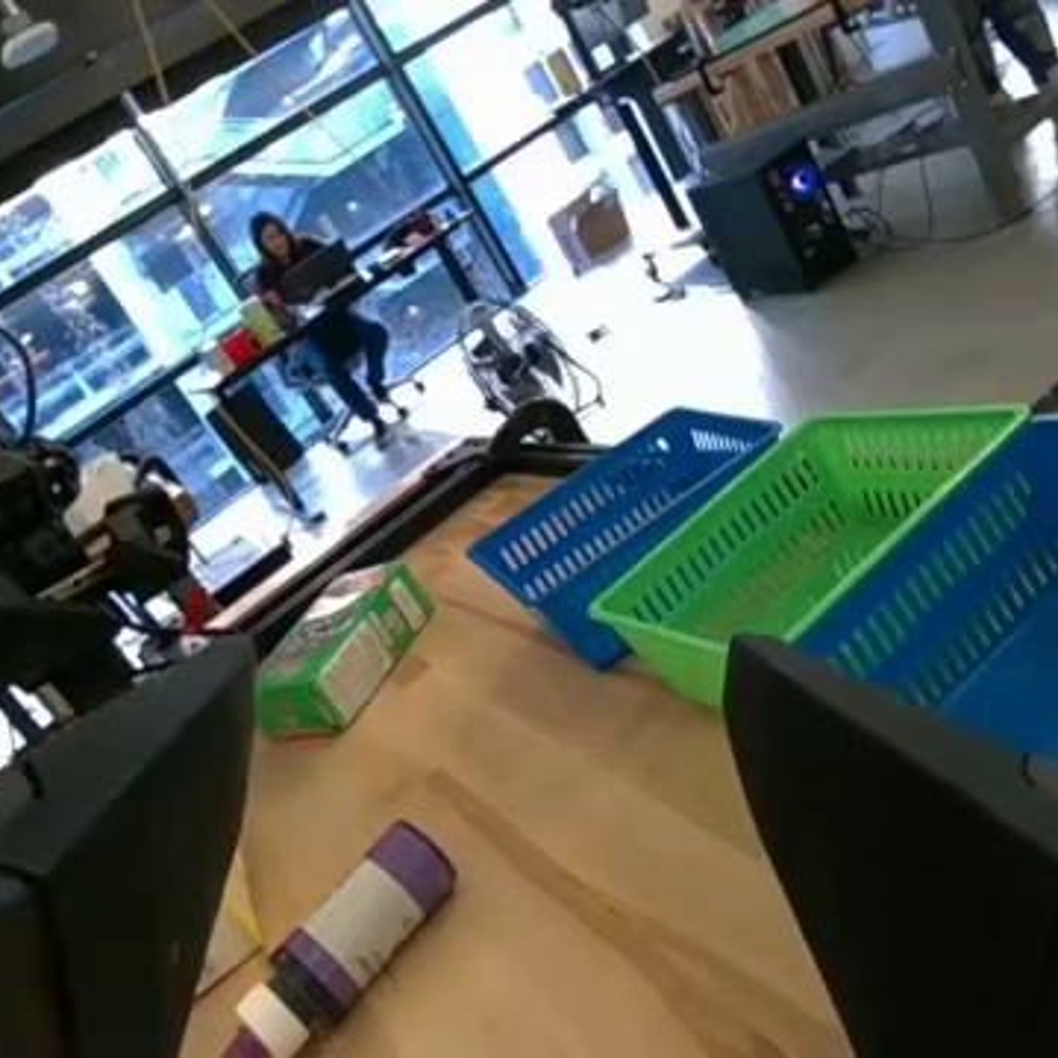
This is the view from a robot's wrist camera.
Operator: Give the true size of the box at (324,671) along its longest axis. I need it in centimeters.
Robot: Probably 13.6 centimeters.
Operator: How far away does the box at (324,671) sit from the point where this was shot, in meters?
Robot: Its depth is about 0.562 meters.
